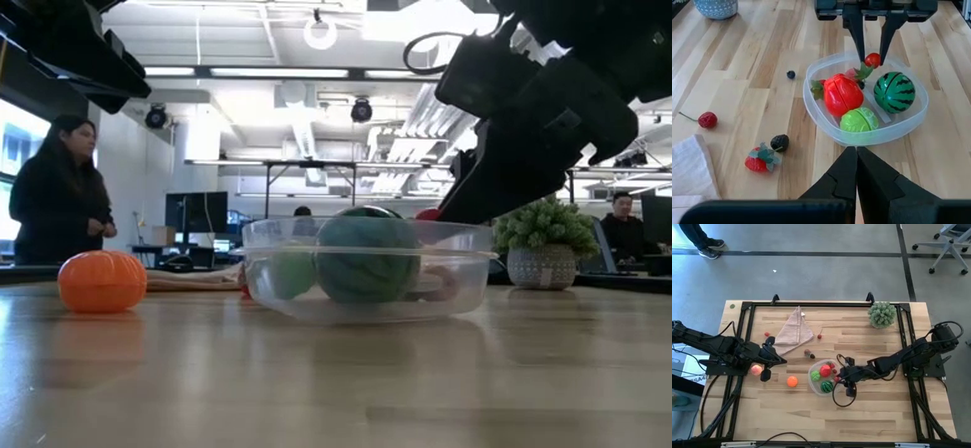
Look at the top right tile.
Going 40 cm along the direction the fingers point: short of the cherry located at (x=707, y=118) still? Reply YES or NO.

NO

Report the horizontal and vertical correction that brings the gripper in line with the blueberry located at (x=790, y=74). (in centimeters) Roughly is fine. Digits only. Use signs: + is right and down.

-10, 0

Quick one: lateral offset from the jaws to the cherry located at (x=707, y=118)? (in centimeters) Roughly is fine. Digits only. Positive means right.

-21

